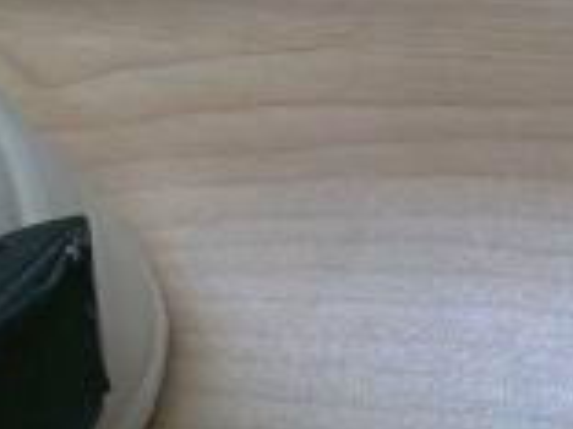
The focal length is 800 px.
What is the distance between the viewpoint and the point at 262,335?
5.38 inches

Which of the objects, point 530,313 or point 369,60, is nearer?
point 530,313

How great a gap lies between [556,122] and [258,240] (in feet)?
0.190

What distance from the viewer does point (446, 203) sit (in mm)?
139

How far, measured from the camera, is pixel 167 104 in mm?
166

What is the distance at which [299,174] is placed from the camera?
0.150 meters

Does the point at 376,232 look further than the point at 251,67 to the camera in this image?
No

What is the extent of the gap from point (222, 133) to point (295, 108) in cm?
1.5

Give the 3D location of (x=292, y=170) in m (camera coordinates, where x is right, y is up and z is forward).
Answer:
(0.001, 0.008, 0.151)

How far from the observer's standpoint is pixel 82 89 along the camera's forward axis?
174 millimetres

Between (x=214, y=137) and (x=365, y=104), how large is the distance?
0.030 m

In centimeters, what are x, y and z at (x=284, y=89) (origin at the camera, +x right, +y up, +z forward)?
(0.0, 2.5, 16.0)

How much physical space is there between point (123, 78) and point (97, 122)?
0.011 metres

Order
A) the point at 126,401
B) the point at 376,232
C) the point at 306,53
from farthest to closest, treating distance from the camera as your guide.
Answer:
the point at 306,53, the point at 376,232, the point at 126,401

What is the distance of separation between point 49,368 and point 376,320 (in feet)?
0.215

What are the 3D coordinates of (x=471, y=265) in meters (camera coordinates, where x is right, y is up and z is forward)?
(0.031, -0.009, 0.132)

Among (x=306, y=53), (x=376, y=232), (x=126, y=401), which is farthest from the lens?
(x=306, y=53)

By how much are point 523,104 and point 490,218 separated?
0.96 inches

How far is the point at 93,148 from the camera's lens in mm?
166

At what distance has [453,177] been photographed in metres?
0.141

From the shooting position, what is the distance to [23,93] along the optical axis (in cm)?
17.8

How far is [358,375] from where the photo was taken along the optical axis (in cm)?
12.9
